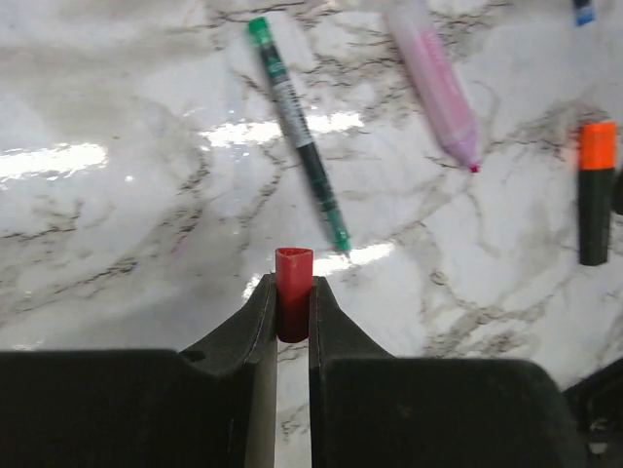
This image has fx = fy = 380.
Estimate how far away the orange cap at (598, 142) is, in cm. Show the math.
Actual span ≈ 3.2 cm
Opposite edges: (598, 123), (598, 169)
Span in the image = 169 - 123 = 46 px
Distance = focal length * actual span / span in the image = 380 * 3.2 / 46 = 26.4 cm
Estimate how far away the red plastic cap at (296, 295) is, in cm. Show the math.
Actual span ≈ 1.0 cm
Opposite edges: (277, 295), (309, 295)
Span in the image = 309 - 277 = 32 px
Distance = focal length * actual span / span in the image = 380 * 1.0 / 32 = 11.9 cm
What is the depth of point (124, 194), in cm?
15.8
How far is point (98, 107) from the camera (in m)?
0.151
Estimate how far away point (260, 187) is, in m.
0.182
